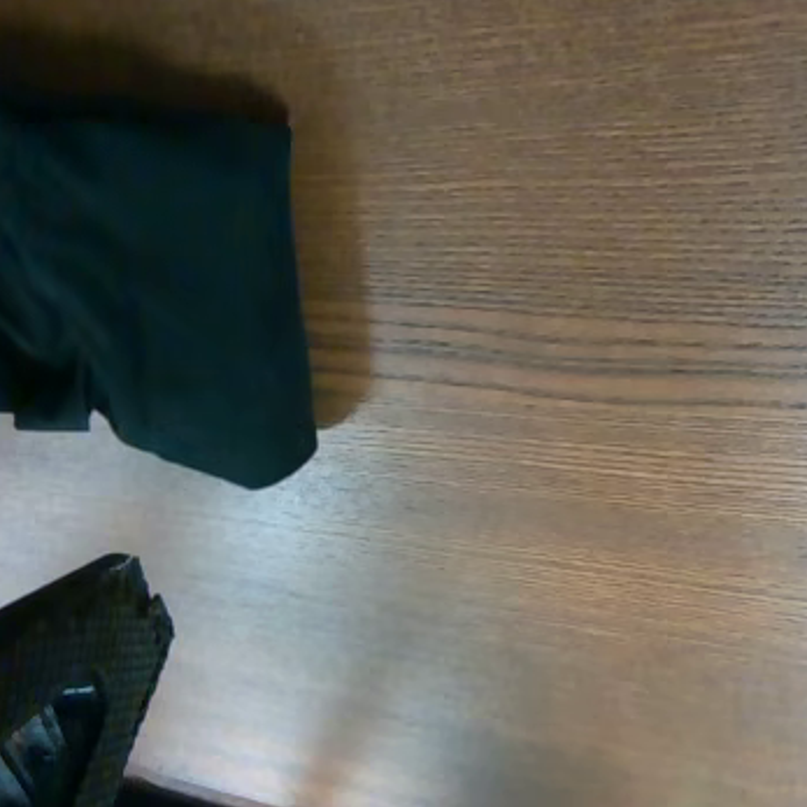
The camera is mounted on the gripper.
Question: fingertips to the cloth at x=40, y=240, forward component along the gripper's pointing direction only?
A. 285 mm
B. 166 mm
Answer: B

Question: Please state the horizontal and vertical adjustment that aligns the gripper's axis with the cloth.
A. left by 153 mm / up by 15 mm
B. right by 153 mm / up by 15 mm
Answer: A

